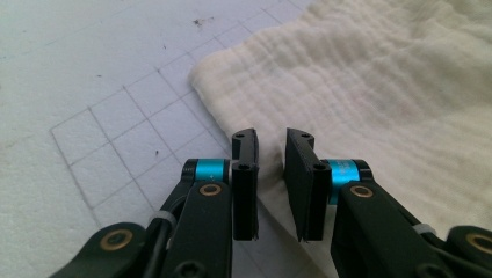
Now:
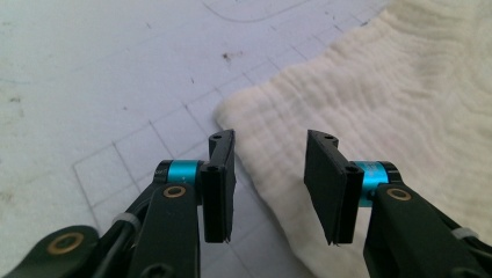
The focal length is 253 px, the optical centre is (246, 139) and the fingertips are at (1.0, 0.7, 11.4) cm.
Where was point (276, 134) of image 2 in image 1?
[249, 93]
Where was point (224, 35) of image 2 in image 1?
[195, 3]
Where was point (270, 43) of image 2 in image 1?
[242, 8]
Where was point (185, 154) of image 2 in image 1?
[157, 113]
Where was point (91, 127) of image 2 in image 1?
[66, 95]
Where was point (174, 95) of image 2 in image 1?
[147, 61]
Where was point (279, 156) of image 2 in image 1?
[252, 113]
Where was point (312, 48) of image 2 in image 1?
[283, 9]
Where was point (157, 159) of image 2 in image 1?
[131, 119]
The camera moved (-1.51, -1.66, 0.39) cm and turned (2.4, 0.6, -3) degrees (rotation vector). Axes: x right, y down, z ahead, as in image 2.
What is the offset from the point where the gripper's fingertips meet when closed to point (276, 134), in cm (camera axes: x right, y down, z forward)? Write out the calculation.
In image 1: (249, 93)
Lens distortion: small
Corrected for the turn = (249, 93) rotated by (-2.4, -0.6, 3) degrees = (248, 104)
Parallax in y = 104 − 134 = -30 px
Pixels from centre = 104 − 139 = -35 px
Depth = (focal length × move down − pixels from centre × move ahead) / parallax = (253 × (-1.66) − (-35) × 0.39) / (-30) = (-419.98 − (-13.65)) / (-30) = -406.33 / (-30) = 13.5 cm
Right of the camera = (x − centre x) × depth / focal length = (276 − 246) × 13.5 / 253 = 1.6 cm
Down from the camera = (y − centre y) × depth / focal length = (134 − 139) × 13.5 / 253 = -0.3 cm
From the fingertips = (right, down, depth) − fingertips = (1.6, -0.3, 13.5) − (1.0, 0.7, 11.4) = (0.6, -1.0, 2.1) cm
If I closed now, would that point be between the fingertips? no
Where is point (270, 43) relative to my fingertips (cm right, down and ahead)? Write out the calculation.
In image 1: (242, 8)
Lens distortion: small
Corrected for the turn = (242, 8) rotated by (-2.4, -0.6, 3) degrees = (246, 21)
Parallax in x = 246 − 270 = -24 px
Pixels from centre = 246 − 246 = 0 px
Depth = (focal length × move right − pixels from centre × move ahead) / parallax = (253 × (-1.51) − 0 × 0.39) / (-24) = (-382.03 − 0) / (-24) = -382.03 / (-24) = 15.9 cm
Right of the camera = (x − centre x) × depth / focal length = (270 − 246) × 15.9 / 253 = 1.5 cm
Down from the camera = (y − centre y) × depth / focal length = (43 − 139) × 15.9 / 253 = -6.0 cm
From the fingertips = (right, down, depth) − fingertips = (1.5, -6.0, 15.9) − (1.0, 0.7, 11.4) = (0.5, -6.7, 4.5) cm
If I closed now, would that point be between the fingertips? no
